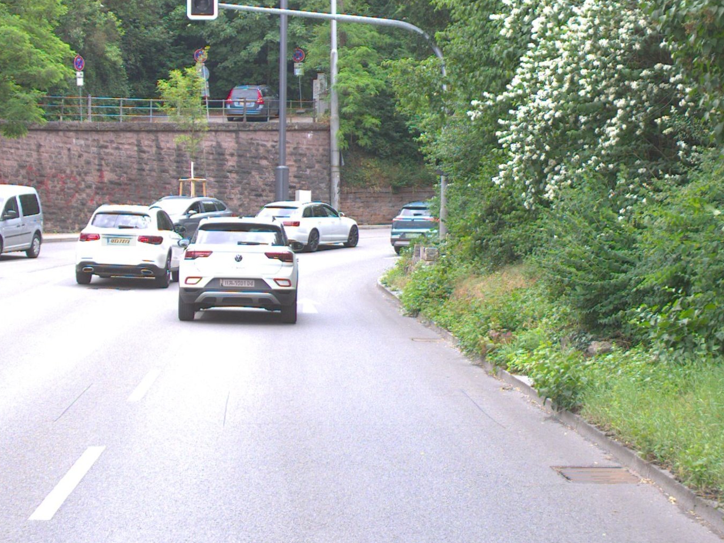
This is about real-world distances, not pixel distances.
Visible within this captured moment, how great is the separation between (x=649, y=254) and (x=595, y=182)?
2.28 m

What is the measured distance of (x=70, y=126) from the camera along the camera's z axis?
6224 centimetres

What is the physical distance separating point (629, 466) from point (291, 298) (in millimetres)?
14504

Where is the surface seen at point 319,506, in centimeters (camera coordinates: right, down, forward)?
(-24, 131, 1025)

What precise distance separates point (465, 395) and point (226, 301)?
384 inches

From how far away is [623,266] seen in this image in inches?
700

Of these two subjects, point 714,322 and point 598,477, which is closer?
point 598,477

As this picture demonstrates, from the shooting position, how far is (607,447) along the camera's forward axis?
13119mm

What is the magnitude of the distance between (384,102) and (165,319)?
4864cm

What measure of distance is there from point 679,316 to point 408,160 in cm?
5860

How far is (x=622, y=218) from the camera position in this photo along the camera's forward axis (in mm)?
18227

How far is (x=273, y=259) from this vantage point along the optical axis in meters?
26.1

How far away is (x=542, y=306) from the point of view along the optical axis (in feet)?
71.8

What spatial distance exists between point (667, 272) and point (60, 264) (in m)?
28.5

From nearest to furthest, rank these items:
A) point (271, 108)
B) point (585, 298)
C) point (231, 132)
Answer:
point (585, 298) < point (231, 132) < point (271, 108)

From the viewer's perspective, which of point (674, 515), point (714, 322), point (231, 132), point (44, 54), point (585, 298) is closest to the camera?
point (674, 515)

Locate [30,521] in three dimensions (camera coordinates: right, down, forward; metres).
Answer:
(-1.75, 1.31, 9.60)

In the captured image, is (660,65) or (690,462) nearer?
(690,462)

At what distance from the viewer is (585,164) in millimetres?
20788

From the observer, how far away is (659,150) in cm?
1955

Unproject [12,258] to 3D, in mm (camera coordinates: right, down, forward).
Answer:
(-8433, -325, 43941)

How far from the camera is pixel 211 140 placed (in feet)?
212

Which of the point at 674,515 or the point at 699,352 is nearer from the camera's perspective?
the point at 674,515
